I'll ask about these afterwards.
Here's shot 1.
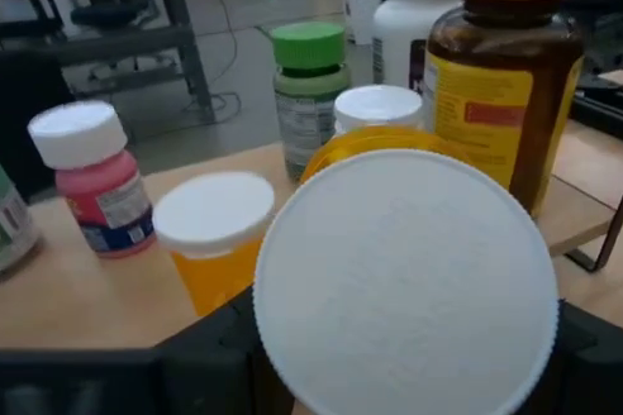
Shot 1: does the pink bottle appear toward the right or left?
left
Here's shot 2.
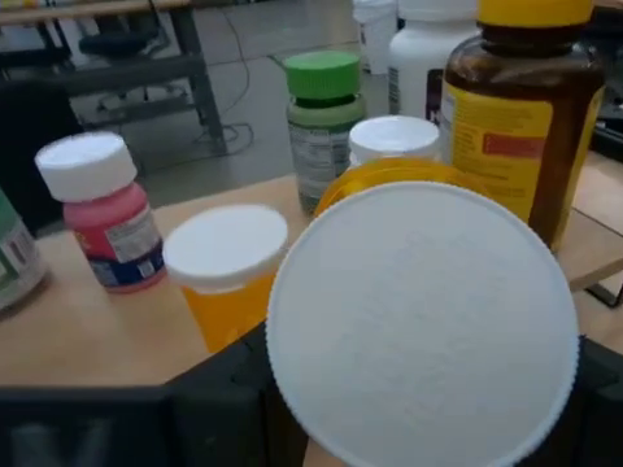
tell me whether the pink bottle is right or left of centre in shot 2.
left
